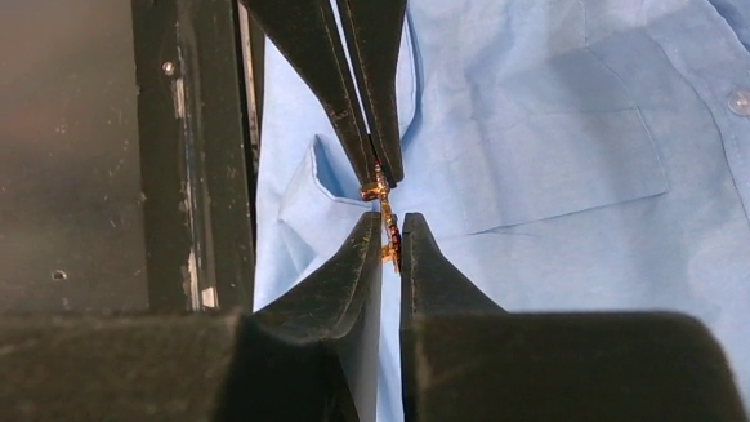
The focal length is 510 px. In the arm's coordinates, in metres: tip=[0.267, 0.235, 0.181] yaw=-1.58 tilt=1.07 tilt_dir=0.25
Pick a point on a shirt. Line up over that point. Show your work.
Shirt: pixel (611, 66)
Where the gripper would land: (522, 225)
Offset right in the picture: about 0.055 m
Offset up in the picture: about 0.077 m
Picture right, in the arm's axes = (cos(yaw), sin(yaw)) = (cos(-1.58), sin(-1.58)) = (-0.009, -1.000)
Picture up, in the arm's axes = (-sin(yaw), cos(yaw)) = (1.000, -0.009)
Move = offset right * picture right + offset up * picture up = 0.055 * (-0.009, -1.000) + 0.077 * (1.000, -0.009) = (0.077, -0.056) m
Target = tip + move = (0.267, 0.235) + (0.077, -0.056) = (0.344, 0.179) m
Length of the move = sqrt(0.077^2 + (-0.056)^2) = 0.095 m
Lined up before moving (within 0.02 m)? 0.095 >= 0.02, so no
